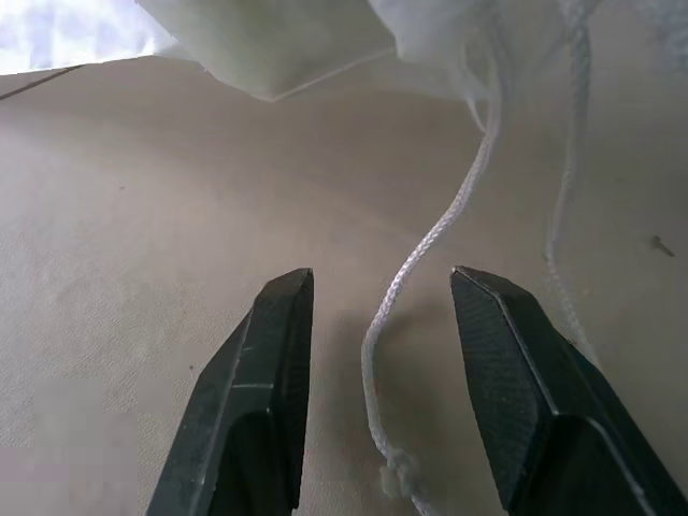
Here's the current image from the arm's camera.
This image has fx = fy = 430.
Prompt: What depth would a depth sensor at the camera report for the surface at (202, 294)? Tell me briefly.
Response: I'd estimate 0.120 m.

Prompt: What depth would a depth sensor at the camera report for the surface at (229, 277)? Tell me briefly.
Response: I'd estimate 0.123 m.

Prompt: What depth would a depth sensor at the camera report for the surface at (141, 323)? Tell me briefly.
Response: I'd estimate 0.115 m.

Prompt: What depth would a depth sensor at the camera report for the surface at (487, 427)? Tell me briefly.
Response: I'd estimate 0.079 m.

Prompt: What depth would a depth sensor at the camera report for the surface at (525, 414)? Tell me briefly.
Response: I'd estimate 0.063 m.

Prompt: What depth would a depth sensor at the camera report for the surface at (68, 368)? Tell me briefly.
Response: I'd estimate 0.107 m.

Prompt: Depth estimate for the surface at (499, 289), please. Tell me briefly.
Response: Approximately 0.079 m.

